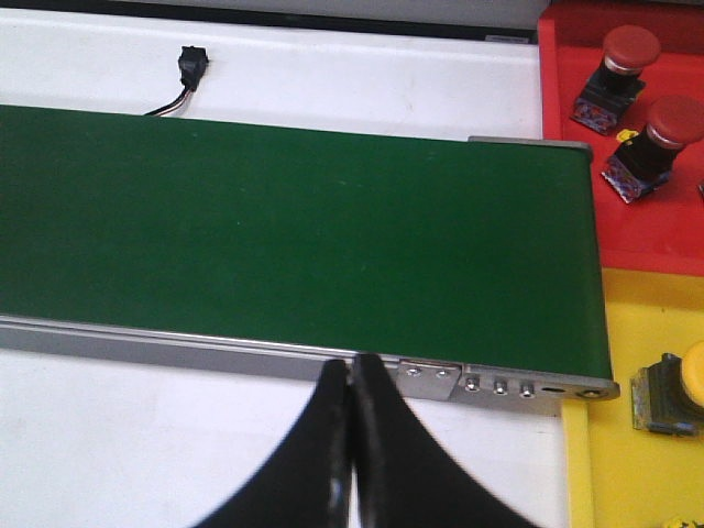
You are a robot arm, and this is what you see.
To the gripper's fingertips, which is closer: the smooth yellow plastic button at (693, 362) or the red tray at (653, 233)?
the smooth yellow plastic button

Which way do you shift the gripper sideways to narrow the gap between it and the yellow tray at (631, 479)?
right

Quick check: is the red button at (631, 46) left or right of the hand in the frame?
right

To get the smooth yellow plastic button at (693, 362) to the red button at (631, 46), which way does it have to go in the frame: down or up?
up

On the screen, to get to the red tray at (653, 233), which vertical direction does the yellow tray at (631, 479) need to take?
up

